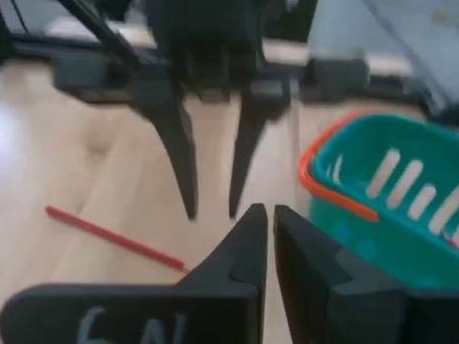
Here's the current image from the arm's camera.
| gap fingertips the teal basket @ <455, 233> (millimeters) | 357 |
| TCP to the red pencil @ <131, 245> along tool axis (millimeters) | 177 |
| lateral correction for the red pencil @ <131, 245> | left |
